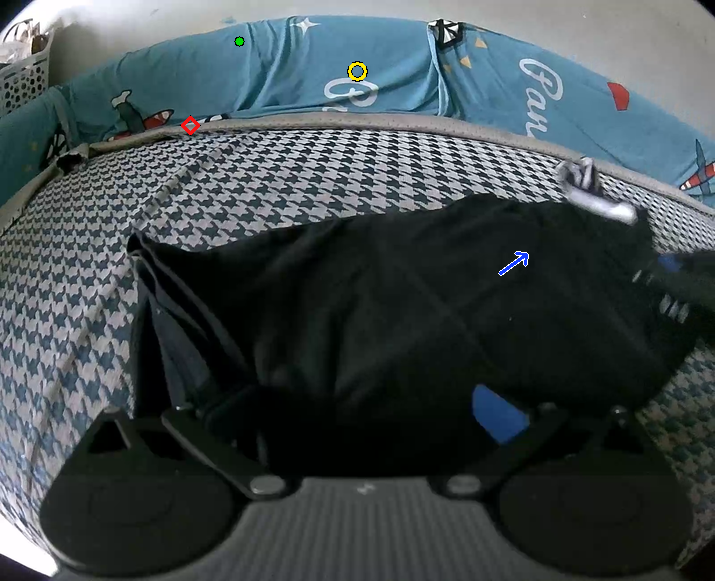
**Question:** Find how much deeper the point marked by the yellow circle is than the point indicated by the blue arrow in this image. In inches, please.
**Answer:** Relative to the point indicated by the blue arrow, the point marked by the yellow circle is further back by 6.6 inches.

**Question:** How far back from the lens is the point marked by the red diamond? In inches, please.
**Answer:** The point marked by the red diamond appears at a camera distance of 15.6 inches.

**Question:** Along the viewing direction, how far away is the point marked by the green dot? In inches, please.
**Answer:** Relative to the camera, the point marked by the green dot sits at a depth of 14.0 inches.

